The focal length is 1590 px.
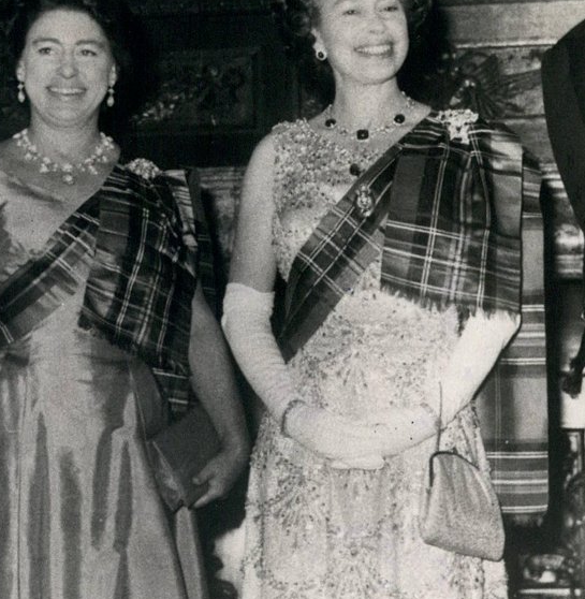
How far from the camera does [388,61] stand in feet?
8.82

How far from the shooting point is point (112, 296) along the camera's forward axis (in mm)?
2703

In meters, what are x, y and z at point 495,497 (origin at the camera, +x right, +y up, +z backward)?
(0.32, -0.31, -2.51)

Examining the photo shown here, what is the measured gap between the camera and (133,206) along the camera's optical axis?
2.78m

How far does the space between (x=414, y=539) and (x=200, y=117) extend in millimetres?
1548

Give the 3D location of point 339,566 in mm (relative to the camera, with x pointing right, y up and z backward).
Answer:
(76, -428, -2524)

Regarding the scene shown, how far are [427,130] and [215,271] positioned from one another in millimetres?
508

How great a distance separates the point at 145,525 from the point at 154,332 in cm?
34

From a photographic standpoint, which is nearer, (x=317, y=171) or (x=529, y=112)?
(x=317, y=171)

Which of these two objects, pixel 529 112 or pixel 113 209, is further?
pixel 529 112

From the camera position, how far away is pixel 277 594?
255cm

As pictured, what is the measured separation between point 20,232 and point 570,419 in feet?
5.11

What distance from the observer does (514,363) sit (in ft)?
8.52

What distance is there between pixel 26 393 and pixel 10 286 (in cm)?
19

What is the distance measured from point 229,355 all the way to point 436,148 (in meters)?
0.54

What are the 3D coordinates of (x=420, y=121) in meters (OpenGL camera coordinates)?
(0.21, 0.30, -2.69)

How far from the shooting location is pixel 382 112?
8.93 feet

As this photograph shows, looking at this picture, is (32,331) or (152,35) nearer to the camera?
(32,331)

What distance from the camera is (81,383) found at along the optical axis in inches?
104

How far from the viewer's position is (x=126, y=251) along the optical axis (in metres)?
2.74

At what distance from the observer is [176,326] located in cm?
278
